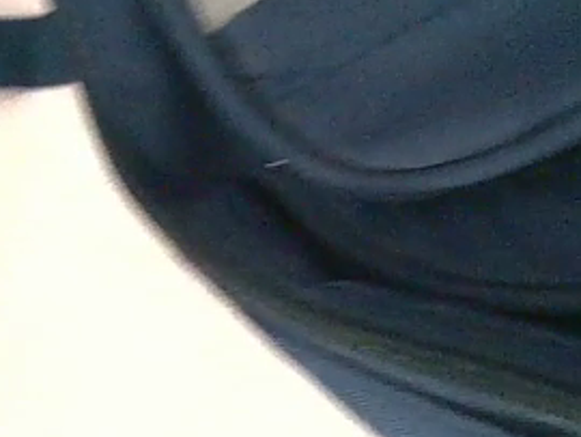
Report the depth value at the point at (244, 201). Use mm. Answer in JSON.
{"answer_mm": 179}
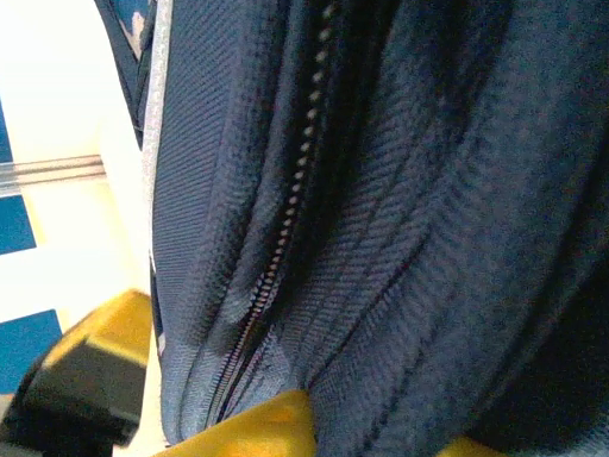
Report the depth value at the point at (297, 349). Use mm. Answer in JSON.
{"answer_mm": 84}
